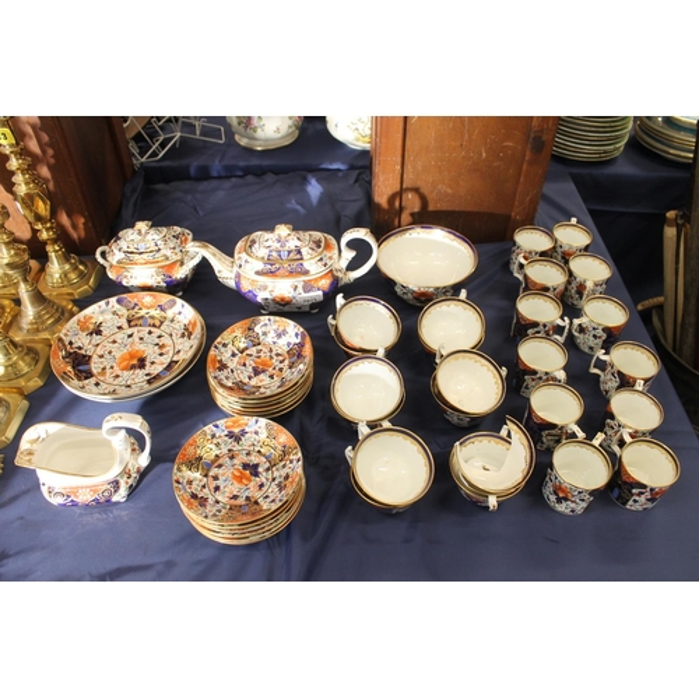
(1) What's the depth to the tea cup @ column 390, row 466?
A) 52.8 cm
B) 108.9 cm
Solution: B
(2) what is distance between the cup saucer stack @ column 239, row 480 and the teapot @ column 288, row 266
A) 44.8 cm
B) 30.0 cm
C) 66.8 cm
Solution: B
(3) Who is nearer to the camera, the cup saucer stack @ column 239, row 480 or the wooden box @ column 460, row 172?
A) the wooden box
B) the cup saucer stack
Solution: B
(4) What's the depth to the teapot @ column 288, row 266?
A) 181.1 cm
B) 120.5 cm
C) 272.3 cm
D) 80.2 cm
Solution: B
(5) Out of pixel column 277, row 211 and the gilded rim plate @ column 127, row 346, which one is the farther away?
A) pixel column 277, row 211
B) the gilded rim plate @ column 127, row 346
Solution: A
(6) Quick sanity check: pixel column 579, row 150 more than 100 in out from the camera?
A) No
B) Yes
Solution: A
